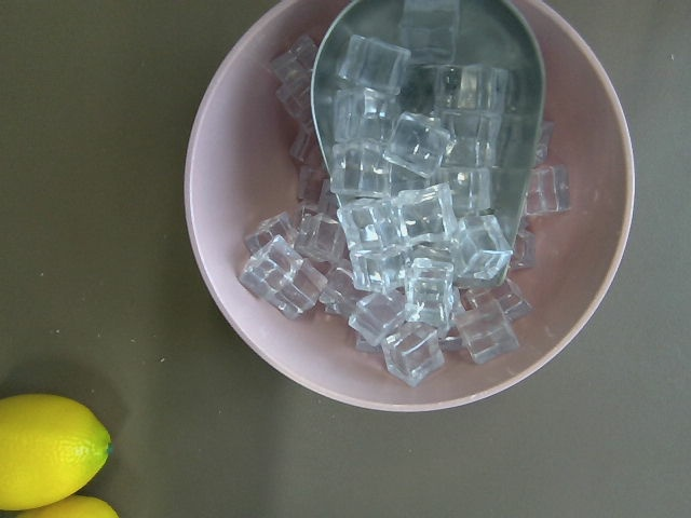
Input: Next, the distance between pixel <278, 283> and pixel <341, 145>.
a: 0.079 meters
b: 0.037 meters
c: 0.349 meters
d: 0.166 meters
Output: a
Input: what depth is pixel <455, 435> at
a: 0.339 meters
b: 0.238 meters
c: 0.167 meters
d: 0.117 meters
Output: a
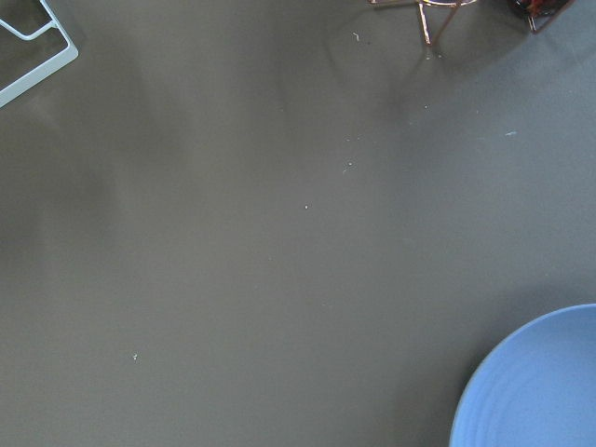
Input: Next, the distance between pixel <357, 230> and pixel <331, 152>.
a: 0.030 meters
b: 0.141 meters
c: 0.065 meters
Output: c
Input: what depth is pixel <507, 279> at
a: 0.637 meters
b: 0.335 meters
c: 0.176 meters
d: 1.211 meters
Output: b
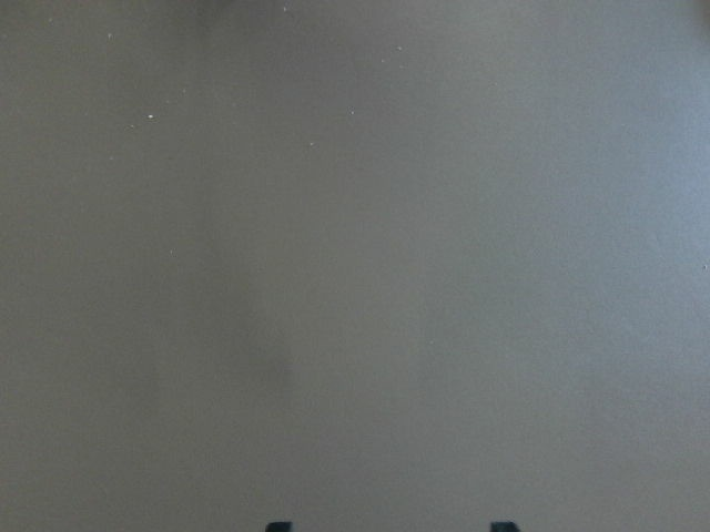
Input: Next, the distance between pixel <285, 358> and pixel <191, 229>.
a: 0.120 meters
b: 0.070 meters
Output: b
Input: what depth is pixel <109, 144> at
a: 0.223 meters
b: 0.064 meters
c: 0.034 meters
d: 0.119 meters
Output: a
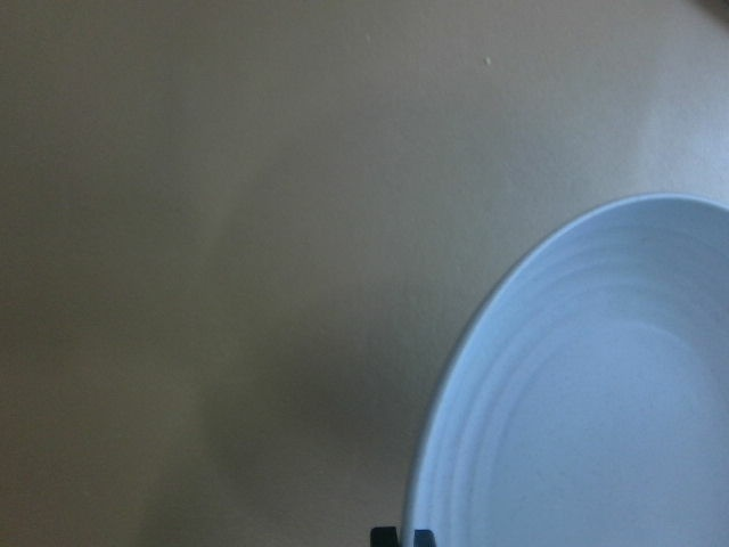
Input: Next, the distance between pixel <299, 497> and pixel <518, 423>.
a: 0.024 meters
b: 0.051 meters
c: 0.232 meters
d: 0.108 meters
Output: d
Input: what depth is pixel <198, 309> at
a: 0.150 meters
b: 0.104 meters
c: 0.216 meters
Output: c
